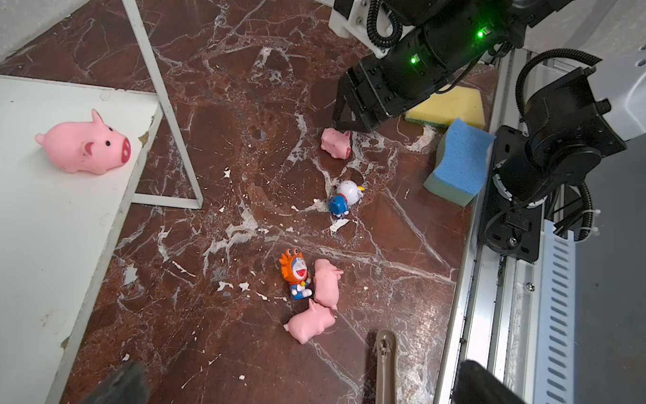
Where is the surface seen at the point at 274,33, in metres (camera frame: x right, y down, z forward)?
(-0.088, -0.280, 0.556)

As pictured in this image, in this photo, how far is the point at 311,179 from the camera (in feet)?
1.39

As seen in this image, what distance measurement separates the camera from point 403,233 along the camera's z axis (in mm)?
407

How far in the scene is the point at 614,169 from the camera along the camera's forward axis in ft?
1.66

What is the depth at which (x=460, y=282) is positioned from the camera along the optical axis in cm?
38.8

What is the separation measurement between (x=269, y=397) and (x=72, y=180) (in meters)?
0.24

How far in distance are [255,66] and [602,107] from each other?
1.435 feet

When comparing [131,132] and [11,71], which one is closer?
[131,132]

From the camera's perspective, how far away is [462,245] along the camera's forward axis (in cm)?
41.3

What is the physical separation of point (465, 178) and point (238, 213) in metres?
0.29

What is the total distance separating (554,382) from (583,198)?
23.8cm

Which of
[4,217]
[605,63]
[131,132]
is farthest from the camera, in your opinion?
[605,63]

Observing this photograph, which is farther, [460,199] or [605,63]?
[460,199]

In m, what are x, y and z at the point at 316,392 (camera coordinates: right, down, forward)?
(-0.007, 0.173, 0.313)

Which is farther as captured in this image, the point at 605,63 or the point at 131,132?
the point at 605,63

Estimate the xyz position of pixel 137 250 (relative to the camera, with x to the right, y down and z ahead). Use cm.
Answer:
(-21.2, 5.2, 34.7)

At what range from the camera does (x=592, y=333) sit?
1.257 feet

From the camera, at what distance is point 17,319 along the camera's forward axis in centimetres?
16.0

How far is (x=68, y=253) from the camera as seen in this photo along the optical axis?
7.05 inches

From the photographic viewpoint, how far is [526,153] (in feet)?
1.31

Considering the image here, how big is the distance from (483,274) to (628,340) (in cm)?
16.4

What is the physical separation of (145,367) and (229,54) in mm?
437

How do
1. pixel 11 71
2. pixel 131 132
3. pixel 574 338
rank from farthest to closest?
pixel 11 71
pixel 574 338
pixel 131 132
